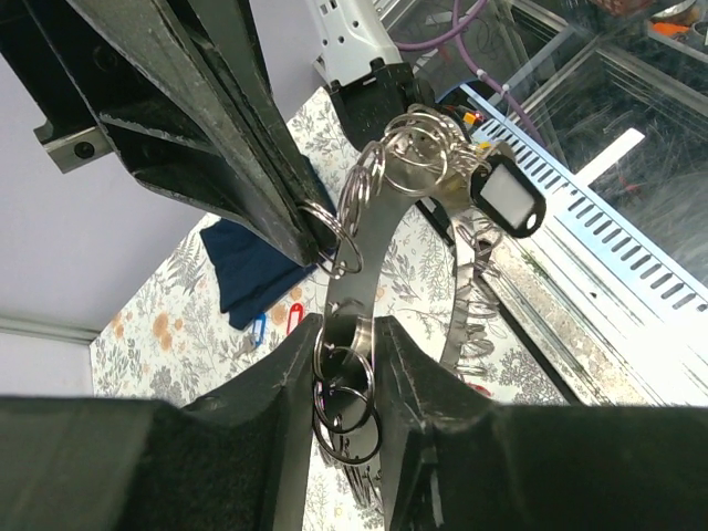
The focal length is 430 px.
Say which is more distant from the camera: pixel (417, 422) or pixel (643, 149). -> pixel (643, 149)
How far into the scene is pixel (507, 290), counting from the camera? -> about 16.5 inches
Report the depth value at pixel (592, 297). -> about 14.7 inches
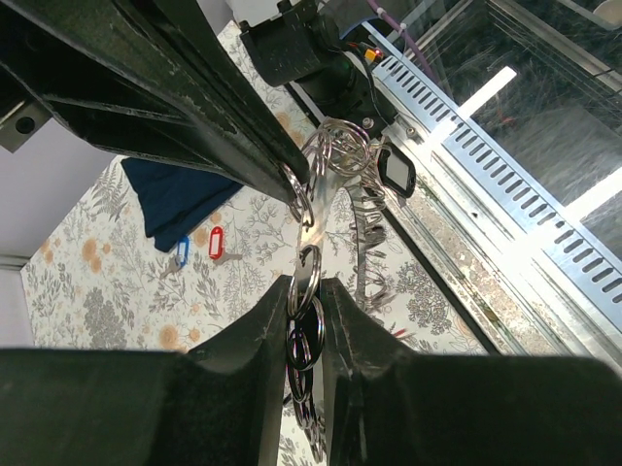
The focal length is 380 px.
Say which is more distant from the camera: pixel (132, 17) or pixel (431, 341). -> pixel (431, 341)
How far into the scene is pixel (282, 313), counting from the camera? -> about 4.1 inches
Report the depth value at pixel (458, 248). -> about 15.2 inches
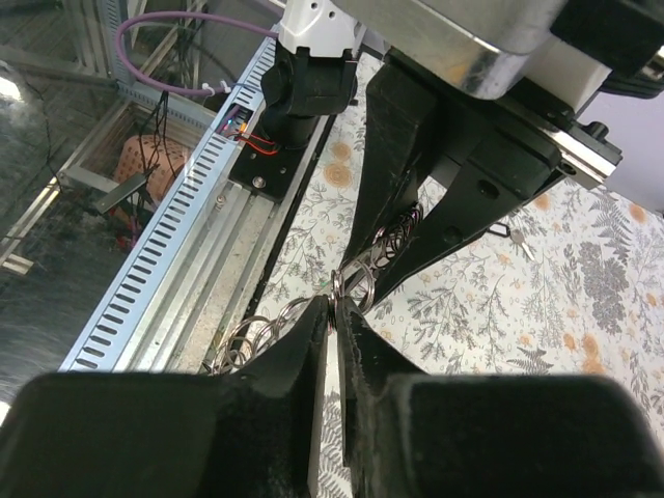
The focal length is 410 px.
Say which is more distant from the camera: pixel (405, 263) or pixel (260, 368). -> pixel (405, 263)
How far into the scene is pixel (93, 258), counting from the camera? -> about 15.5 inches
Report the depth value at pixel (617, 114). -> about 27.1 inches
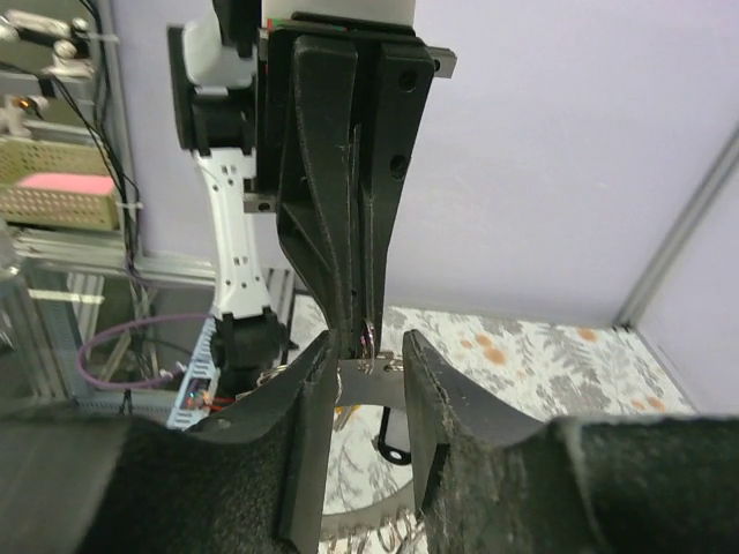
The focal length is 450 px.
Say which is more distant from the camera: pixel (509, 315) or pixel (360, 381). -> pixel (509, 315)
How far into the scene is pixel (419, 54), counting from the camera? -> about 6.5 inches
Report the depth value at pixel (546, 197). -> about 32.2 inches
